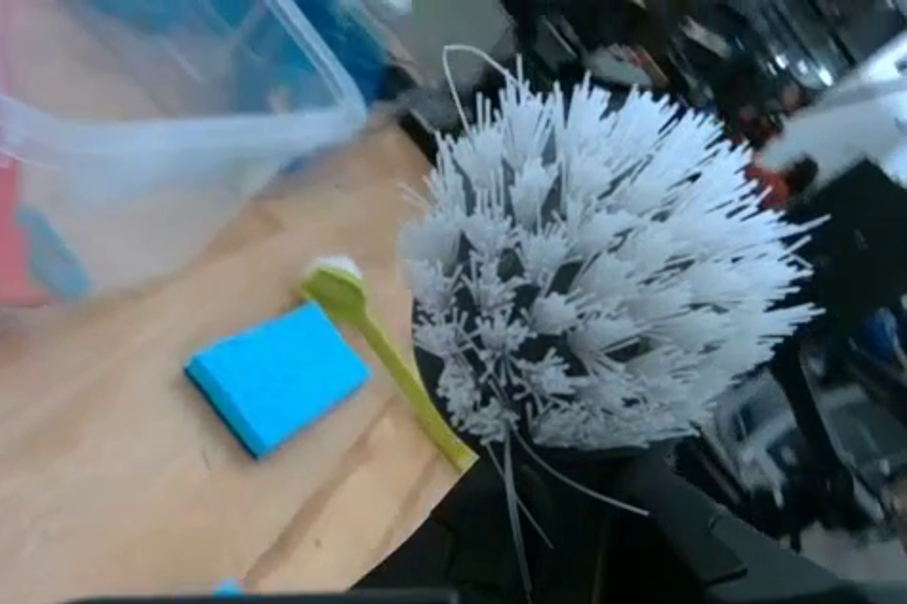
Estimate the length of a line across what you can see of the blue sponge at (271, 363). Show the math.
Real span ≈ 6.3 cm
Edges: (248, 332), (314, 420)
Span in the image = √((314 - 248)² + (420 - 332)²) = 110 px
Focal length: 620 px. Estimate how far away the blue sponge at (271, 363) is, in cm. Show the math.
Distance from the camera = focal length × real span / span in the image = 620 × 6.3 / 110 = 35.5 cm
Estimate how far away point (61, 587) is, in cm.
23.7
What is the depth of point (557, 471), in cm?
7.6
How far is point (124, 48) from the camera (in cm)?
42.0
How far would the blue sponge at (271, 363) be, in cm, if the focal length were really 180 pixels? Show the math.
Distance from the camera = focal length × real span / span in the image = 180 × 6.3 / 110 = 10.3 cm
